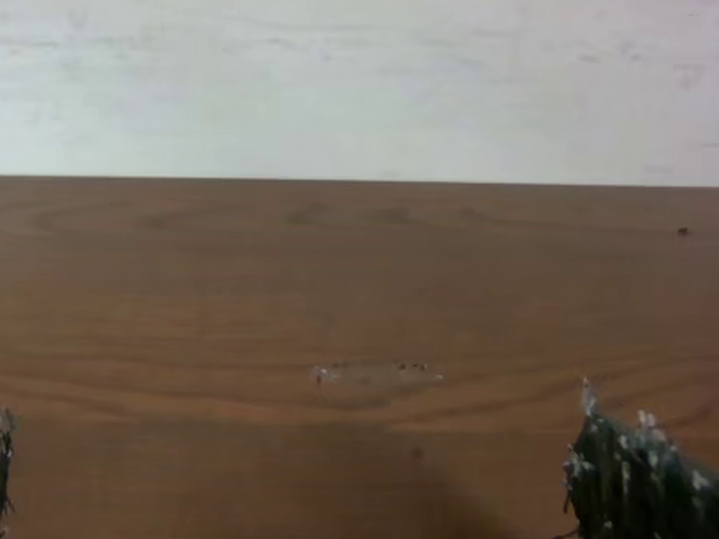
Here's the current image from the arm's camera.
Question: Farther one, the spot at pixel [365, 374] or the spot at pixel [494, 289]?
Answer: the spot at pixel [494, 289]

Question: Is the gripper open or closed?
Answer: Open.

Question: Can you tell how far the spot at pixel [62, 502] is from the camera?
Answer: 26.0 centimetres

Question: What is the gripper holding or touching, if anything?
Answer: Nothing that can be seen.

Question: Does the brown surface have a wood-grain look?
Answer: Yes, the brown surface shows wood-grain patterns.

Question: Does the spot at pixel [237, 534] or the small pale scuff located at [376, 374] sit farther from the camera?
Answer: the small pale scuff located at [376, 374]

